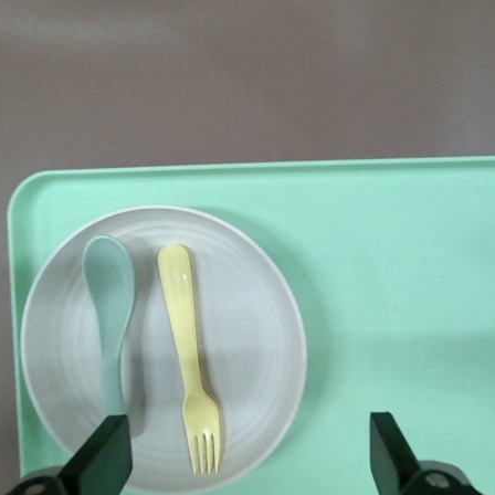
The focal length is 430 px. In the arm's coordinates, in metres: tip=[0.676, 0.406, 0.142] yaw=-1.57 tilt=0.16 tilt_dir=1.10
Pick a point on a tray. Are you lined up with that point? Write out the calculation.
Tray: at (422, 265)
Where the gripper would land: (287, 346)
Error right in the image ~ 0.091 m
Error up in the image ~ 0.053 m
Image right, in the arm's axes = (cos(yaw), sin(yaw)) = (cos(-1.57), sin(-1.57)) = (0.001, -1.000)
Image up, in the arm's axes = (-sin(yaw), cos(yaw)) = (1.000, 0.001)
Move = error right * image right + error up * image up = 0.091 * (0.001, -1.000) + 0.053 * (1.000, 0.001) = (0.053, -0.091) m
New position = tip + move = (0.676, 0.406) + (0.053, -0.091) = (0.729, 0.315) m
Length of the move = sqrt(0.053**2 + (-0.091)**2) = 0.105 m
Lined up (within 0.02 m)? 0.105 >= 0.02, so no
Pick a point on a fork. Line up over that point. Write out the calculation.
Fork: at (201, 413)
Where the gripper would land: (287, 346)
Error right in the image ~ -0.061 m
Error up in the image ~ -0.048 m
Image right, in the arm's axes = (cos(yaw), sin(yaw)) = (cos(-1.57), sin(-1.57)) = (0.001, -1.000)
Image up, in the arm's axes = (-sin(yaw), cos(yaw)) = (1.000, 0.001)
Move = error right * image right + error up * image up = -0.061 * (0.001, -1.000) + (-0.048) * (1.000, 0.001) = (-0.048, 0.061) m
New position = tip + move = (0.676, 0.406) + (-0.048, 0.061) = (0.628, 0.467) m
Length of the move = sqrt((-0.048)**2 + 0.061**2) = 0.078 m
Lined up before the move (within 0.02 m)? 0.078 >= 0.02, so no
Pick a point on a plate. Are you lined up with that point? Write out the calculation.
Plate: at (250, 326)
Where the gripper would land: (287, 346)
Error right in the image ~ -0.026 m
Error up in the image ~ 0.012 m
Image right, in the arm's axes = (cos(yaw), sin(yaw)) = (cos(-1.57), sin(-1.57)) = (0.001, -1.000)
Image up, in the arm's axes = (-sin(yaw), cos(yaw)) = (1.000, 0.001)
Move = error right * image right + error up * image up = -0.026 * (0.001, -1.000) + 0.012 * (1.000, 0.001) = (0.012, 0.026) m
New position = tip + move = (0.676, 0.406) + (0.012, 0.026) = (0.688, 0.432) m
Length of the move = sqrt(0.012**2 + 0.026**2) = 0.029 m
Lined up (within 0.02 m)? 0.029 >= 0.02, so no
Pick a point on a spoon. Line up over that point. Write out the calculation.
Spoon: at (107, 267)
Where the gripper would land: (287, 346)
Error right in the image ~ -0.121 m
Error up in the image ~ 0.055 m
Image right, in the arm's axes = (cos(yaw), sin(yaw)) = (cos(-1.57), sin(-1.57)) = (0.001, -1.000)
Image up, in the arm's axes = (-sin(yaw), cos(yaw)) = (1.000, 0.001)
Move = error right * image right + error up * image up = -0.121 * (0.001, -1.000) + 0.055 * (1.000, 0.001) = (0.055, 0.121) m
New position = tip + move = (0.676, 0.406) + (0.055, 0.121) = (0.731, 0.527) m
Length of the move = sqrt(0.055**2 + 0.121**2) = 0.133 m
Lined up before the move (within 0.02 m)? 0.133 >= 0.02, so no
